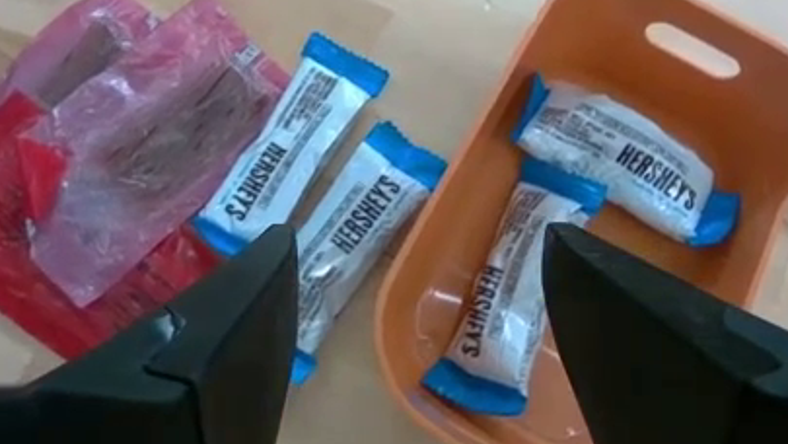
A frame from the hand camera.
The arm's lateral step to align the jaws with the orange bowl at [787, 189] is twelve centimetres to the right.
In the gripper's forward direction, the gap from the tips to the orange bowl at [787, 189] measures nine centimetres.
